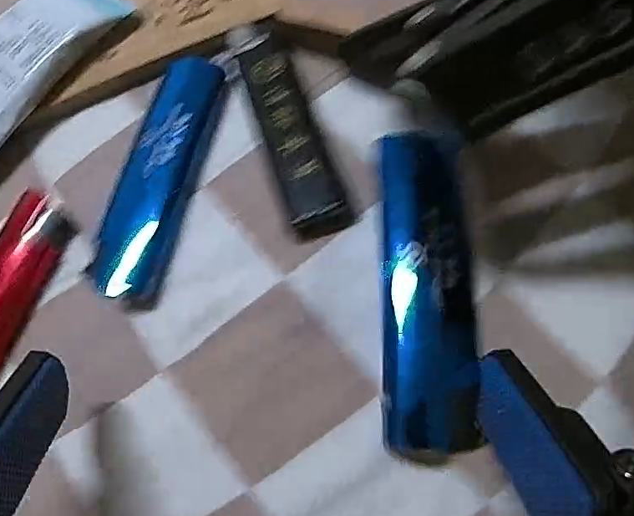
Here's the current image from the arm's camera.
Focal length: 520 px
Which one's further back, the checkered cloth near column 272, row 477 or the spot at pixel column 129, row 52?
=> spot at pixel column 129, row 52
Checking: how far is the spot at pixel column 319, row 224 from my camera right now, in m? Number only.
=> 0.131
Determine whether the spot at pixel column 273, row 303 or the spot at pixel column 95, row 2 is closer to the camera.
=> spot at pixel column 273, row 303
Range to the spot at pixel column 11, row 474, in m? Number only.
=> 0.078
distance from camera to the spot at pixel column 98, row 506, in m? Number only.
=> 0.111
